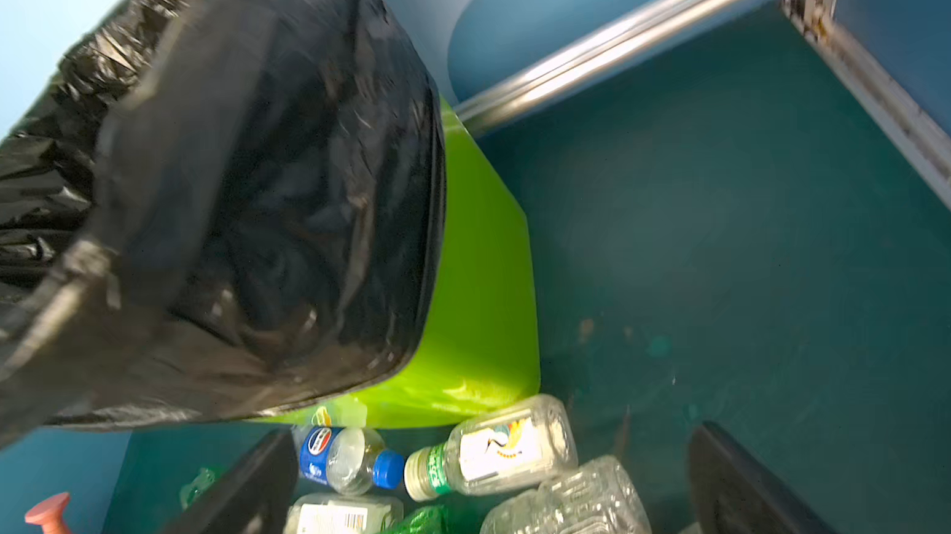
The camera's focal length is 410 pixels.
1. So how long's the bottle @ (510, 448)? Tell me briefly.
The overall length of the bottle @ (510, 448) works out to 16.3 cm.
2. At what distance from the camera does the blue label @ (313, 453) appear? Tell me briefly.
Relative to the camera, the blue label @ (313, 453) sits at a depth of 44.0 cm.
3. Could you estimate how far the bottle @ (510, 448) is from the camera? Tell me briefly.
The depth of the bottle @ (510, 448) is 34.2 cm.
